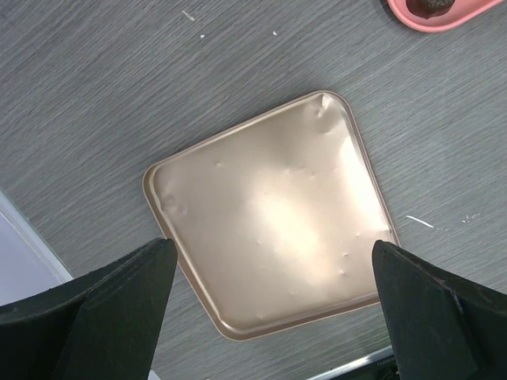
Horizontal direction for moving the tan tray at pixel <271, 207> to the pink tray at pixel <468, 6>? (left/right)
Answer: Right.
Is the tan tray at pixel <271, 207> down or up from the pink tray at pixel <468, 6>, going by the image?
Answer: Down.
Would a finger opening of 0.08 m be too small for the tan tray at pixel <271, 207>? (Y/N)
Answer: Y.
